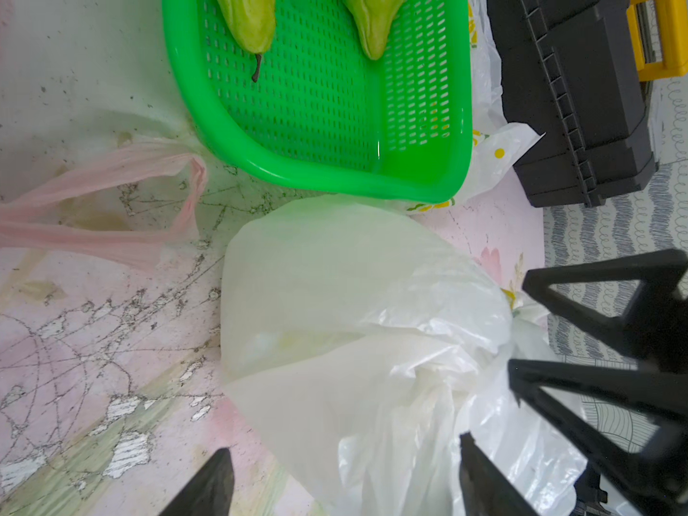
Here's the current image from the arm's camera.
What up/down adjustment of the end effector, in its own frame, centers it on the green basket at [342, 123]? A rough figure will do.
Move 7 cm up.
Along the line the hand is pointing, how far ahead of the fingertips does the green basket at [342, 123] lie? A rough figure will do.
31 cm in the pointing direction.
